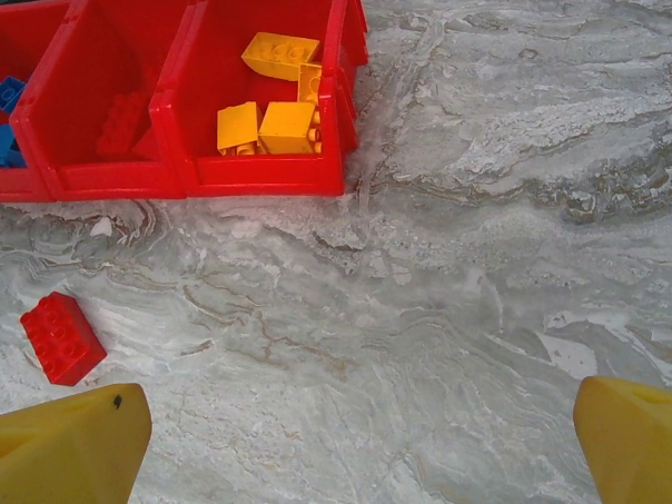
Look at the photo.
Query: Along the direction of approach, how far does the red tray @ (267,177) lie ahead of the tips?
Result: 21.6 cm in the pointing direction.
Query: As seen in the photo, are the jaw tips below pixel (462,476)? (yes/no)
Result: No.
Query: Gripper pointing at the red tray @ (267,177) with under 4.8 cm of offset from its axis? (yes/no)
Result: no
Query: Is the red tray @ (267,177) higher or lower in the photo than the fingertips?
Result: In the photo, the red tray @ (267,177) appears higher than the fingertips.
